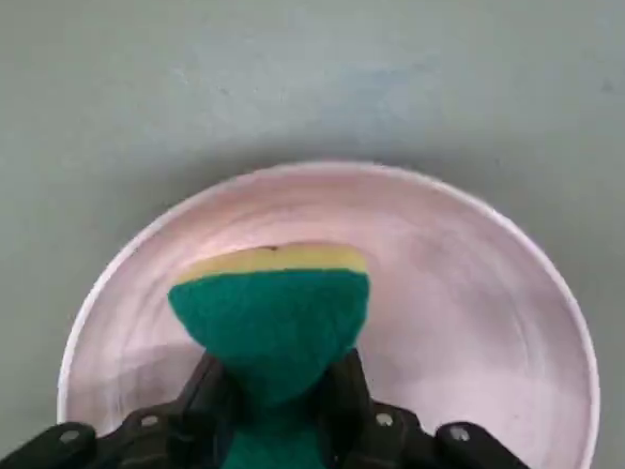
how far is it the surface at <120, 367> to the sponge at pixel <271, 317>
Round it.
Between the surface at <120, 367> and the sponge at pixel <271, 317>, the distance is 8 centimeters.
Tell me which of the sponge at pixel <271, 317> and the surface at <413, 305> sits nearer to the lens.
Of the sponge at pixel <271, 317> and the surface at <413, 305>, nearest the camera position is the sponge at pixel <271, 317>.
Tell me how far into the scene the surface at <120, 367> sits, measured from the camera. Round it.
The surface at <120, 367> is at a depth of 16 centimeters.
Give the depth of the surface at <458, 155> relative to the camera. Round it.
Along the camera's viewing axis, the surface at <458, 155> is 16 centimeters out.
